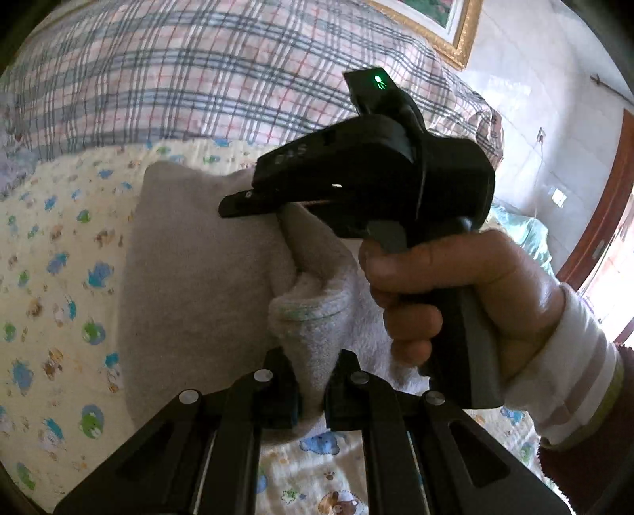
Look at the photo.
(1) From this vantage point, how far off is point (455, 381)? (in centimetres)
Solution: 7.6 centimeters.
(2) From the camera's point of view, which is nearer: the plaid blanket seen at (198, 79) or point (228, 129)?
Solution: The plaid blanket seen at (198, 79).
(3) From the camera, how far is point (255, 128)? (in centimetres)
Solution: 39.1 centimeters.
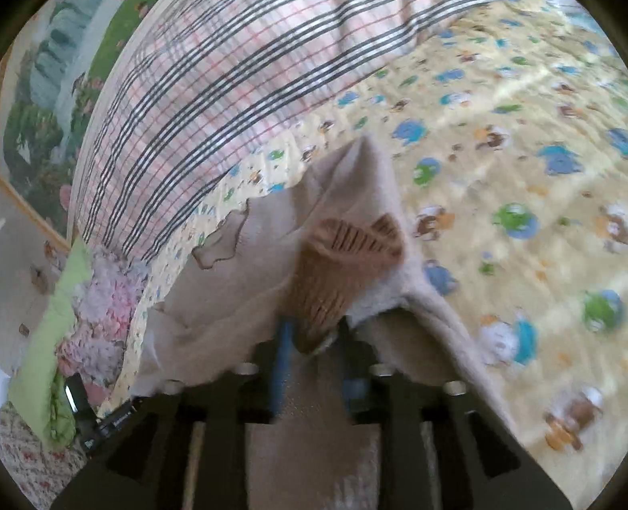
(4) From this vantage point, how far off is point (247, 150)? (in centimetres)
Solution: 40.2 centimeters.
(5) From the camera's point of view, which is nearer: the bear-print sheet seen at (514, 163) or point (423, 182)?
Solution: The bear-print sheet seen at (514, 163).
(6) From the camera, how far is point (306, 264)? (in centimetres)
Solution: 10.5 centimeters.
